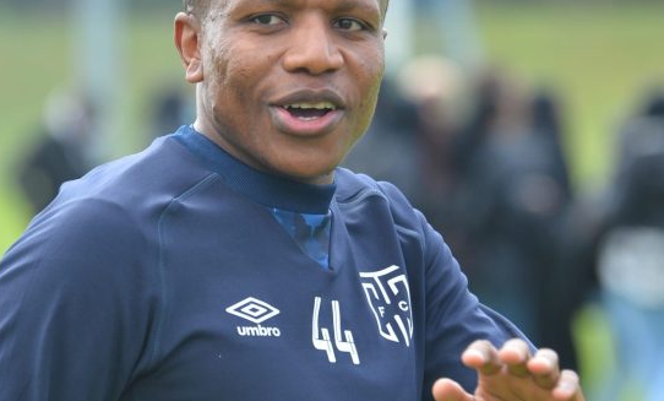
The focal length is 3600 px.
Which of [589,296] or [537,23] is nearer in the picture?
[589,296]

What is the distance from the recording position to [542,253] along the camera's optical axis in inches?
735

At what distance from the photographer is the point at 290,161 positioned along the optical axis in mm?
4871

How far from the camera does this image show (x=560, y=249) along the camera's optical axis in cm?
1874

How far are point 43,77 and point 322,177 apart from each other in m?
22.6

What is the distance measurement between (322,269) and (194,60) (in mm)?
363

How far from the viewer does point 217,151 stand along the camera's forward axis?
4971 mm

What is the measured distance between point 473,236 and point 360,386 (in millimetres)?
13605

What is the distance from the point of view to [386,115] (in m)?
18.8

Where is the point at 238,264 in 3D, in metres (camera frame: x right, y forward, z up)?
(-0.12, 4.77, -0.08)

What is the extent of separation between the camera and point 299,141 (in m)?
4.86

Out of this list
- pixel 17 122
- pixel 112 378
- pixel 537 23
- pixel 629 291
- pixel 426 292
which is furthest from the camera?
pixel 537 23

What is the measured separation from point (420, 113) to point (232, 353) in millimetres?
15036

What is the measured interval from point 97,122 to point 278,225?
66.7ft

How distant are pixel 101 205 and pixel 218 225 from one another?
0.83ft

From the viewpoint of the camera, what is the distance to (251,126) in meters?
4.89

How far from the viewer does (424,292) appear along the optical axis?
211 inches

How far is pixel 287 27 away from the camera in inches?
189

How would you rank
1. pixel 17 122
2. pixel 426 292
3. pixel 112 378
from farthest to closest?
pixel 17 122 → pixel 426 292 → pixel 112 378

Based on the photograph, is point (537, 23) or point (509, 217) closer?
point (509, 217)

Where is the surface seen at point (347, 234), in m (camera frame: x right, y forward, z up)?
(0.02, 5.16, -0.05)

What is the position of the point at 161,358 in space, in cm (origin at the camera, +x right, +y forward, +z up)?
(-22, 458, -20)

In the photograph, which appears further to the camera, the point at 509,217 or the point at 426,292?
the point at 509,217
